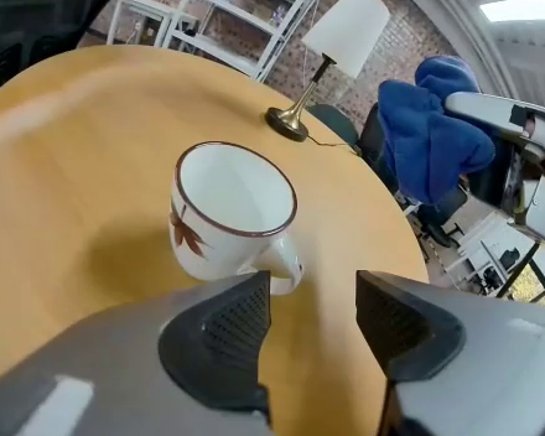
Operator: Roughly how far is pixel (333, 14) from pixel (364, 204) in the actual scene?
Robot: 44.4 cm
Operator: What's the range from the camera to pixel (333, 14)?
Robot: 23.1 cm
Operator: Give the depth of pixel (364, 204) relative to the camera.
Robot: 41.4 cm
